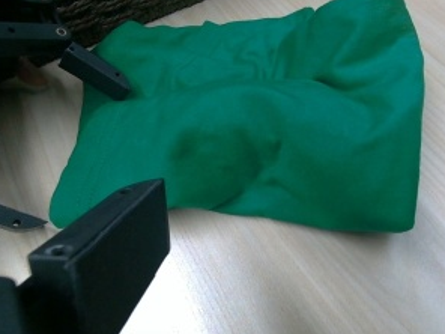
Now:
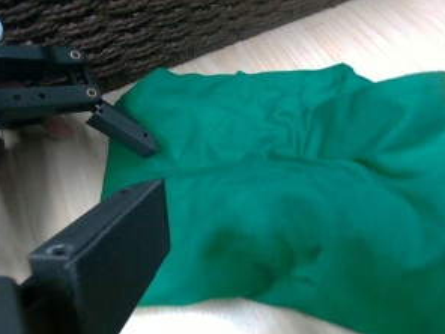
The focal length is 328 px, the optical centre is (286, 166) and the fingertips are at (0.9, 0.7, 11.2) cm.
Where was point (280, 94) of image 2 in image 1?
[247, 38]
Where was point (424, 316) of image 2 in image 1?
[377, 187]
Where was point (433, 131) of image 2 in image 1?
[384, 43]
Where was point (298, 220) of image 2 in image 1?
[259, 120]
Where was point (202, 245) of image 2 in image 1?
[170, 149]
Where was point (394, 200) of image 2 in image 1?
[350, 104]
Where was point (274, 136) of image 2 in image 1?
[241, 72]
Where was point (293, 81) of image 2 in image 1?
[259, 28]
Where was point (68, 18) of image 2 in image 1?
out of view
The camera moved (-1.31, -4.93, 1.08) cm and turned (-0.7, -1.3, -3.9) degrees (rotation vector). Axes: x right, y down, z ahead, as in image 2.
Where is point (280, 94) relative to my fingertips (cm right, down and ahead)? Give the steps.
Same point in image 1: (247, 38)
Lens distortion: small
With the camera's turn undone = (247, 38) rotated by (0.7, 1.3, 3.9) degrees = (263, 32)
Shift in y = 32 - 94 = -62 px
Pixels from centre = 32 - 166 = -134 px
Depth = (focal length * move down - pixels from centre * move ahead) / shift = (328 * (-4.93) - (-134) * 1.08) / (-62) = (-1617.04 - (-144.72)) / (-62) = -1472.32 / (-62) = 23.7 cm
Right of the camera = (x - centre x) * depth / focal length = (280 - 286) * 23.7 / 328 = -0.4 cm
Down from the camera = (y - centre y) * depth / focal length = (94 - 166) * 23.7 / 328 = -5.2 cm
From the fingertips = (right, down, depth) - fingertips = (-0.4, -5.2, 23.7) - (0.9, 0.7, 11.2) = (-1.3, -5.9, 12.5) cm
Between the fingers? no
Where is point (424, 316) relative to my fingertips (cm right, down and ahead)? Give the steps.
Same point in image 1: (377, 187)
Lens distortion: small
With the camera's turn undone = (377, 187) rotated by (0.7, 1.3, 3.9) degrees = (383, 190)
Shift in y = 190 - 316 = -126 px
Pixels from centre = 190 - 166 = 24 px
Depth = (focal length * move down - pixels from centre * move ahead) / shift = (328 * (-4.93) - 24 * 1.08) / (-126) = (-1617.04 - 25.92) / (-126) = -1642.96 / (-126) = 13.0 cm
Right of the camera = (x - centre x) * depth / focal length = (424 - 286) * 13.0 / 328 = 5.5 cm
Down from the camera = (y - centre y) * depth / focal length = (316 - 166) * 13.0 / 328 = 5.9 cm
From the fingertips = (right, down, depth) - fingertips = (5.5, 5.9, 13.0) - (0.9, 0.7, 11.2) = (4.6, 5.2, 1.8) cm
Between the fingers? no
